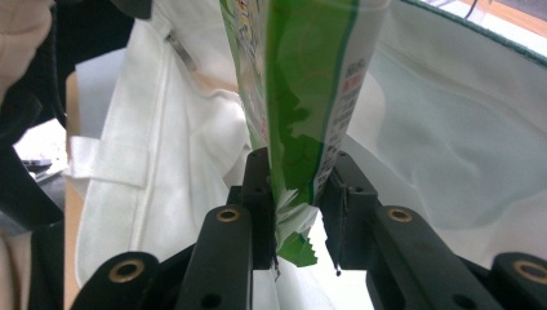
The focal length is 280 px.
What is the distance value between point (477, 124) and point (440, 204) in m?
0.059

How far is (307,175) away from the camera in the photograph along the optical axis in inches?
3.03

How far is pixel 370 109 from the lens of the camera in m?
0.201

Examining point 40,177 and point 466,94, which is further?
point 40,177

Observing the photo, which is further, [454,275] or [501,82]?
[501,82]

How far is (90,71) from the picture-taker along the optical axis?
40.9 centimetres

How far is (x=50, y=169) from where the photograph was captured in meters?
1.254

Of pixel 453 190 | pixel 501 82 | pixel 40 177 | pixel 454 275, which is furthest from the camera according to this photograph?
pixel 40 177

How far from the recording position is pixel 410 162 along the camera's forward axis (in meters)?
0.194

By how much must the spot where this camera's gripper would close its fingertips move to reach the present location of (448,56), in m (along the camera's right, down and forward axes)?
(0.067, -0.049, 0.009)

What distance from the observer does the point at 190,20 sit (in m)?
0.217

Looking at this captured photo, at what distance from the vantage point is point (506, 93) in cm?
11.2

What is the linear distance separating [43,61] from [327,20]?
0.484 m

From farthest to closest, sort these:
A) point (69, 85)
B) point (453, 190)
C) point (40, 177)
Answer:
1. point (40, 177)
2. point (69, 85)
3. point (453, 190)

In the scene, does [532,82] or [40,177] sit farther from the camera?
[40,177]

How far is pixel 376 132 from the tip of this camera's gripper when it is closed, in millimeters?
117

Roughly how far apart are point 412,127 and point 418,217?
0.427 feet

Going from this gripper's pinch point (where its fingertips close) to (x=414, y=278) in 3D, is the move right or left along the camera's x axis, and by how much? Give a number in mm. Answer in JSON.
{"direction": "right", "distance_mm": 18}

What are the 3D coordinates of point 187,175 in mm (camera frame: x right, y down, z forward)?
(-58, 14, 192)

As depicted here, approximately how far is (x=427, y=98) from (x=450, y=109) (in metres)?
0.014

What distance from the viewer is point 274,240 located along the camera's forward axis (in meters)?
0.084

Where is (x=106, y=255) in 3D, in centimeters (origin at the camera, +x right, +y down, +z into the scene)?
(-8.6, 5.2, 14.3)

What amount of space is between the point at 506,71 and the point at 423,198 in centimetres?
10.6

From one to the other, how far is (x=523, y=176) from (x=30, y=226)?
0.670 meters

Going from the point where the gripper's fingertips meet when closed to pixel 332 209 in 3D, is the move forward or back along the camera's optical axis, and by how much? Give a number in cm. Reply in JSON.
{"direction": "back", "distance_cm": 2.7}

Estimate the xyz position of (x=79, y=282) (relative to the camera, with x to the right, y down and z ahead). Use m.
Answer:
(-0.089, 0.059, 0.129)

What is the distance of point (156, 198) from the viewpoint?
0.173 m
